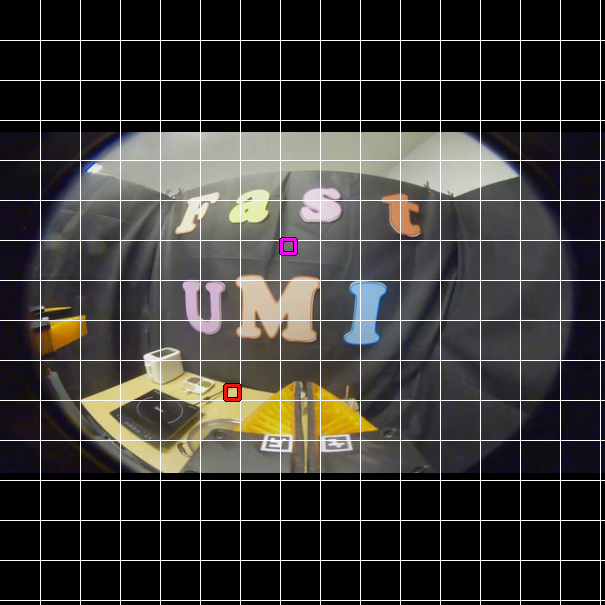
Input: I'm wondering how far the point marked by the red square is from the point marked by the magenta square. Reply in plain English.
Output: approx 85.2 cm
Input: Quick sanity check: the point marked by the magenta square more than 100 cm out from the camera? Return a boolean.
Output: False
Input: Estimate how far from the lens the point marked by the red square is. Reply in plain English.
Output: Its depth is about 78.0 cm.
